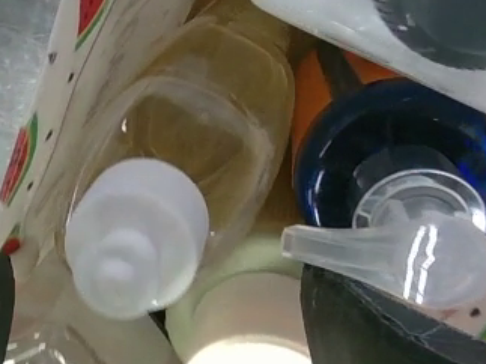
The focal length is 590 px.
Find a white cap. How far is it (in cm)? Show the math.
Position in the image: (133, 241)
Opposite edges: (89, 305), (184, 173)
Span in the image = sqrt((184 - 89)**2 + (305 - 173)**2) = 163 px
True span ~ 3.6 cm
Depth = focal length * true span / span in the image = 590 * 3.6 / 163 = 13.0 cm
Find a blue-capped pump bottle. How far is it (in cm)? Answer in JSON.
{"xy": [401, 170], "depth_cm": 13.7}
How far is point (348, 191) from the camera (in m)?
0.154
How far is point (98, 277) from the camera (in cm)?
12.1
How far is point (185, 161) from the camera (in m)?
0.163
